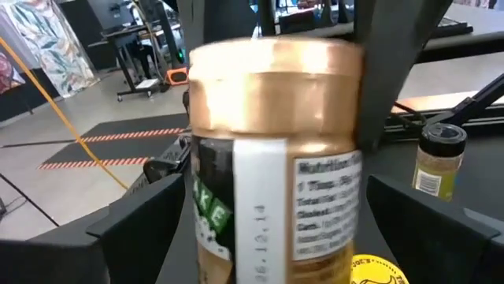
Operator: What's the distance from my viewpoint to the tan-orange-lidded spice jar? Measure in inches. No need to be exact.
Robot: About 3 in
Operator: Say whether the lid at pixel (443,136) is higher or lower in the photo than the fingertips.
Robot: Higher
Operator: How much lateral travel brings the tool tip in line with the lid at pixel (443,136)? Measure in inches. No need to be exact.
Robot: 8 in to the right
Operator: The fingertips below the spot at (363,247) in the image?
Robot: No
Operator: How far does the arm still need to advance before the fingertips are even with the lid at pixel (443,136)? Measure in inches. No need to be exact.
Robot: About 7 in
